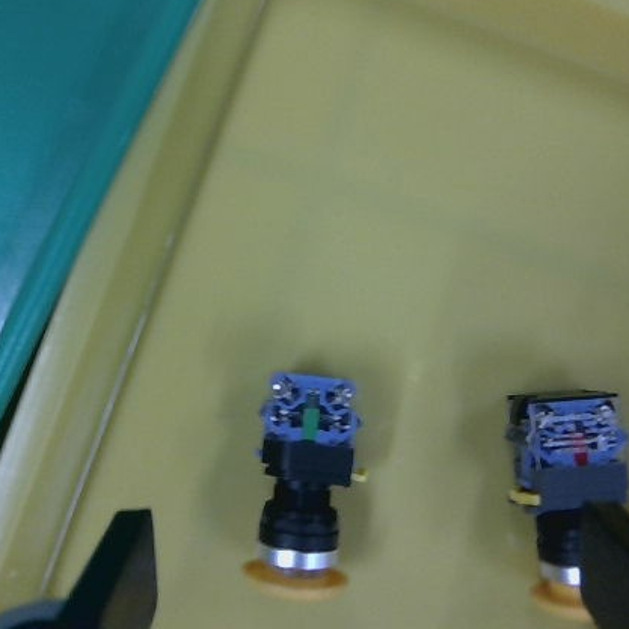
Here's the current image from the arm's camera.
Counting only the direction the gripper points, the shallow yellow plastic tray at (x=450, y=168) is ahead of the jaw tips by 5.2 in.
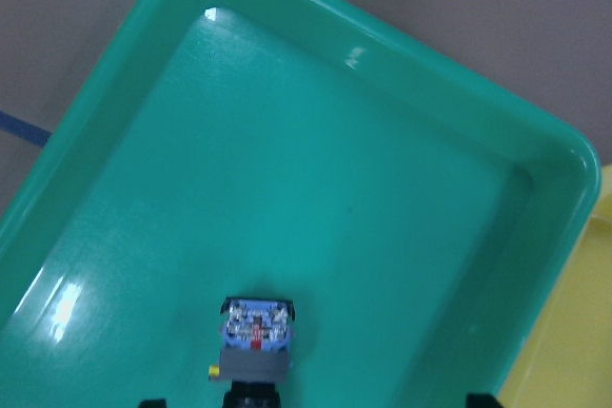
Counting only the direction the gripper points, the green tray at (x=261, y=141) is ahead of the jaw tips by 4.6 in.
